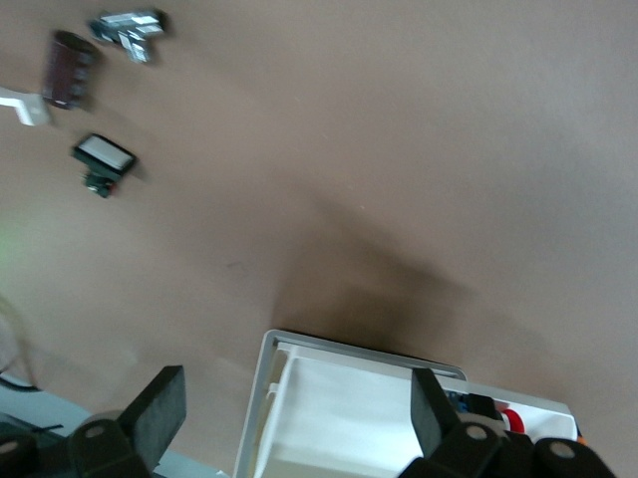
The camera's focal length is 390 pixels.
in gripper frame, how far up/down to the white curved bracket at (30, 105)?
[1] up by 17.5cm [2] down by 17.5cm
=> [1] up by 17.5cm
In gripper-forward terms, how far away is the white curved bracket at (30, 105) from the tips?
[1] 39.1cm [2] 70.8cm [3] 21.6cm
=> [3] 21.6cm
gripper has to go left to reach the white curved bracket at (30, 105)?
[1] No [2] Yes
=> [2] Yes
